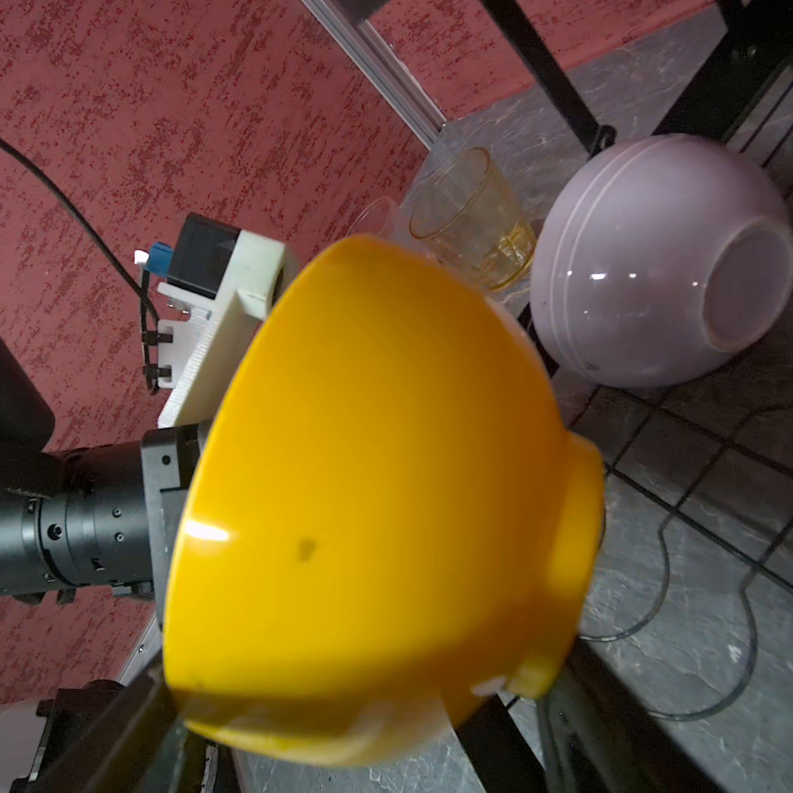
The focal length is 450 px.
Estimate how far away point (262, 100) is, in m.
0.605
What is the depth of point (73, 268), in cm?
54.3
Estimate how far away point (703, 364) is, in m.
0.192
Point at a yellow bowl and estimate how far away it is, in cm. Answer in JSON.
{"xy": [392, 530], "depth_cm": 6.1}
